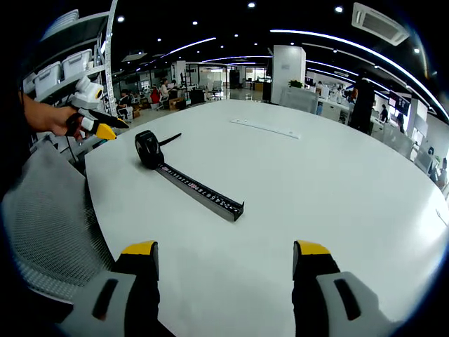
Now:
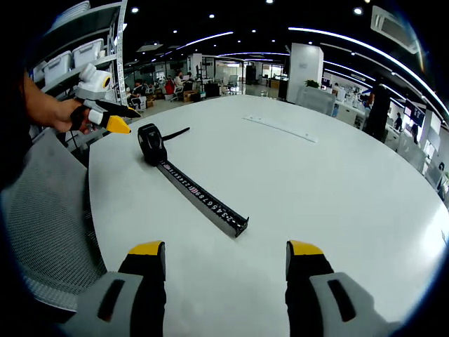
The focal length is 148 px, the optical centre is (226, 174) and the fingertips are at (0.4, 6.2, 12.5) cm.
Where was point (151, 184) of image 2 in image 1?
[150, 186]
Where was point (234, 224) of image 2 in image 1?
[232, 210]
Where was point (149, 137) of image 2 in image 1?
[147, 143]
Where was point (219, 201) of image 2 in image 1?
[216, 192]
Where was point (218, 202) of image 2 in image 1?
[215, 193]
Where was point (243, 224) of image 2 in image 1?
[239, 209]
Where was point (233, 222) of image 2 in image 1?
[230, 208]
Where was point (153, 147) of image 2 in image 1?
[152, 151]
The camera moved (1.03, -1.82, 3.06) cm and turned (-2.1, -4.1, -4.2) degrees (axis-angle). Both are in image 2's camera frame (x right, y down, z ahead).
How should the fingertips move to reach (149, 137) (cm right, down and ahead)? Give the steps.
Match in image 1: (147, 143)
Lens distortion: large, but it mostly cancels out here
Corrected for the turn = (147, 143) rotated by (2.1, 4.1, 4.2) degrees = (162, 133)
Parallax in x = 162 - 149 = 13 px
Pixels from centre = 162 - 226 = -64 px
Depth = (focal length * move right - pixels from centre * move ahead) / parallax = (148 * 1.03 - (-64) * 3.06) / 13 = (152.44 - (-195.84)) / 13 = 348.28 / 13 = 26.8 cm
Right of the camera ≈ -15.9 cm
Down from the camera ≈ -7.4 cm
From the fingertips = (right, down, depth) - fingertips = (-15.9, -7.4, 26.8) - (0.4, 6.2, 12.5) = (-16.3, -13.6, 14.3) cm
Between the fingers? no
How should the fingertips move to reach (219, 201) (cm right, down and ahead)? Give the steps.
Match in image 1: (216, 192)
Lens distortion: small
Corrected for the turn = (216, 192) rotated by (2.1, 4.1, 4.2) degrees = (226, 186)
Parallax in y = 186 - 201 = -15 px
Pixels from centre = 186 - 174 = 12 px
Depth = (focal length * move down - pixels from centre * move ahead) / parallax = (148 * (-1.82) - 12 * 3.06) / (-15) = (-269.36 - 36.72) / (-15) = -306.08 / (-15) = 20.4 cm
Right of the camera = (x - centre x) * depth / focal length = (219 - 226) * 20.4 / 148 = -1.0 cm
Down from the camera = (y - centre y) * depth / focal length = (201 - 174) * 20.4 / 148 = 3.7 cm
From the fingertips = (right, down, depth) - fingertips = (-1.0, 3.7, 20.4) - (0.4, 6.2, 12.5) = (-1.4, -2.5, 7.9) cm
Between the fingers? no
